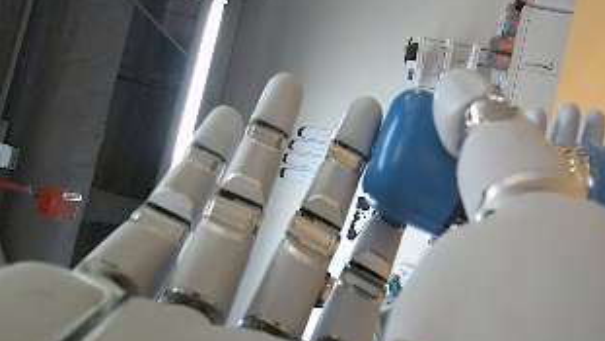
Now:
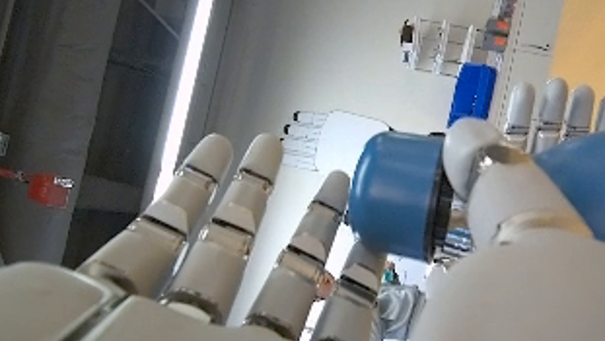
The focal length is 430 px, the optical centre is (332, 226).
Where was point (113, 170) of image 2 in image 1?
[120, 184]
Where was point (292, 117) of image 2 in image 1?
[297, 133]
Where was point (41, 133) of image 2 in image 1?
[51, 147]
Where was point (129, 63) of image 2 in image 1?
[137, 78]
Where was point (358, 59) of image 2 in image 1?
[363, 76]
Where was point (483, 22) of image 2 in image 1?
[486, 41]
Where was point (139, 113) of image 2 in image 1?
[146, 128]
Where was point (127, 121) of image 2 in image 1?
[134, 136]
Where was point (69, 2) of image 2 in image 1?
[81, 20]
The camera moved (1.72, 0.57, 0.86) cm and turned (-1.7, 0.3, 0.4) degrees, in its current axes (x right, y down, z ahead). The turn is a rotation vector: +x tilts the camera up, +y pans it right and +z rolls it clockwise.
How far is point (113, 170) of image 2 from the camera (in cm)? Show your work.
In image 1: (120, 184)
Lens distortion: small
Without the rotation = (120, 184) rotated by (1.7, -0.3, -0.4) degrees = (116, 172)
Disparity in x = 116 - 113 = 3 px, too small to triangulate
Depth ≈ 358.2 cm
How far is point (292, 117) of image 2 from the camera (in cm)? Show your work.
In image 1: (297, 133)
Lens distortion: small, but non-square pixels can throw off triangulation
Depth ≈ 366.9 cm
